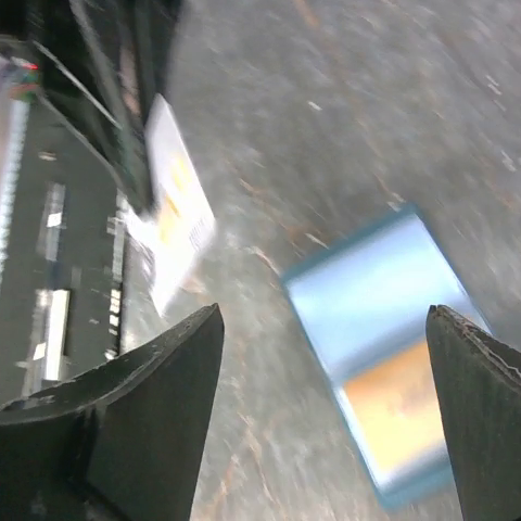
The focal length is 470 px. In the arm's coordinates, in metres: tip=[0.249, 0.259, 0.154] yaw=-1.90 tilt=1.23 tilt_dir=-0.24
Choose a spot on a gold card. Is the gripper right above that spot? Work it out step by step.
Gold card: pixel (390, 393)
Going straight down, the gripper lands at: (379, 365)
Offset right in the image ~ 0.006 m
Offset up in the image ~ -0.016 m
Image right, in the arm's axes = (cos(yaw), sin(yaw)) = (cos(-1.90), sin(-1.90)) = (-0.323, -0.946)
Image up, in the arm's axes = (-sin(yaw), cos(yaw)) = (0.946, -0.323)
Move = offset right * image right + offset up * image up = 0.006 * (-0.323, -0.946) + (-0.016) * (0.946, -0.323) = (-0.017, -0.001) m
Target = tip + move = (0.249, 0.259) + (-0.017, -0.001) = (0.232, 0.258) m
Distance to move = sqrt((-0.017)**2 + (-0.001)**2) = 0.017 m
Lined up (within 0.02 m)? 0.017 < 0.02, so yes
